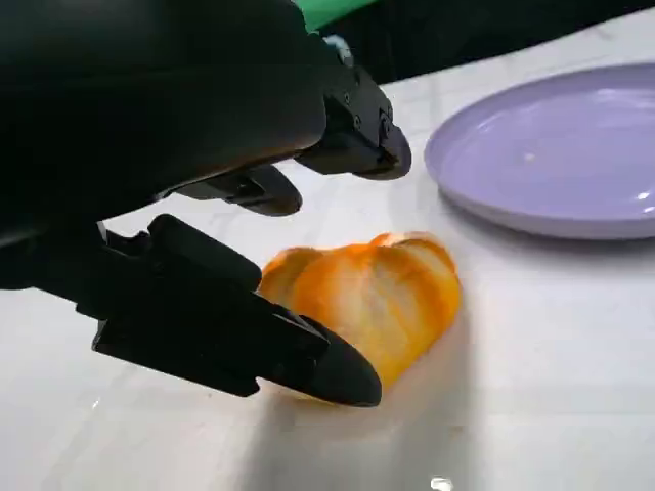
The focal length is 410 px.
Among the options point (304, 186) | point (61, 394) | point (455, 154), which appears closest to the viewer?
point (61, 394)

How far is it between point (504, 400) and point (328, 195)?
0.220m

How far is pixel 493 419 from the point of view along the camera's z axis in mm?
151

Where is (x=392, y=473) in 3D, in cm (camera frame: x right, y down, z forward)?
(2.2, 8.4, 14.7)

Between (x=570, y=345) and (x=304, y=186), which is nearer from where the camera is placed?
(x=570, y=345)

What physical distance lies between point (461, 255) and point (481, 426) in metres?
0.101

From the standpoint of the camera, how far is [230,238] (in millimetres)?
330

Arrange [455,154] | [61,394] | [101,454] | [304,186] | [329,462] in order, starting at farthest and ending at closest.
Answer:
[304,186] > [455,154] > [61,394] > [101,454] > [329,462]

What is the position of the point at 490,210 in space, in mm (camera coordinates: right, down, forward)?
(83, -19, 211)

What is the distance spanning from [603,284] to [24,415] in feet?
1.065

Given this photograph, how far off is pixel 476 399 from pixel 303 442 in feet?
0.240

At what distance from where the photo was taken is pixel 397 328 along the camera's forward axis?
0.513ft

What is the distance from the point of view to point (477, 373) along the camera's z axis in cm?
16.8

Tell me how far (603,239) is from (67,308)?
0.375 m

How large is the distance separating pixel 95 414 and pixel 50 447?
0.025m

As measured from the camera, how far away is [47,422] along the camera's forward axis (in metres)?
0.226

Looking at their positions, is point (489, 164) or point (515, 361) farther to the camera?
point (489, 164)

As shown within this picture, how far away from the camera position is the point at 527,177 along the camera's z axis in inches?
10.31

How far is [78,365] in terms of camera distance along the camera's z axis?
26.0 cm

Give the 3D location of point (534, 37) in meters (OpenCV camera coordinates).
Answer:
(0.332, -0.347, 0.656)

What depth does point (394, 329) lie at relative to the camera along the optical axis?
15.5 cm

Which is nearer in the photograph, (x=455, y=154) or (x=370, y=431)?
(x=370, y=431)

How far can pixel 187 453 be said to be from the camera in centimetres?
18.2
